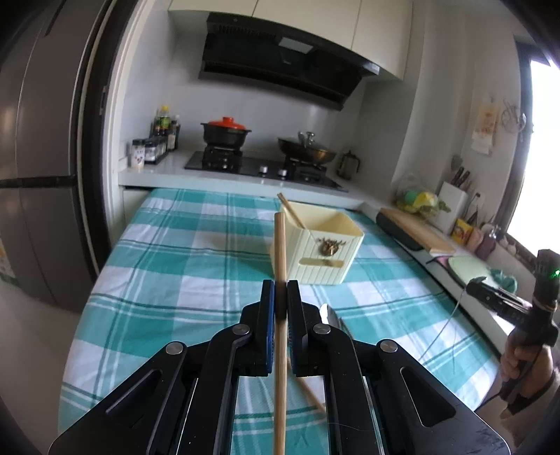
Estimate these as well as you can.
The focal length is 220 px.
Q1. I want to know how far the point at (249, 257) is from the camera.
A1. approximately 47.6 cm

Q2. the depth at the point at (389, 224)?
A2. approximately 76.8 cm

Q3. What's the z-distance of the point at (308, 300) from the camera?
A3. approximately 39.3 cm

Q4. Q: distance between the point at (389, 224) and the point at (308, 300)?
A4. approximately 55.5 cm

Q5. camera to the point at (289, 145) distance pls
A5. approximately 97.0 cm

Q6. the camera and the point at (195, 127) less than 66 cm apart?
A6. no

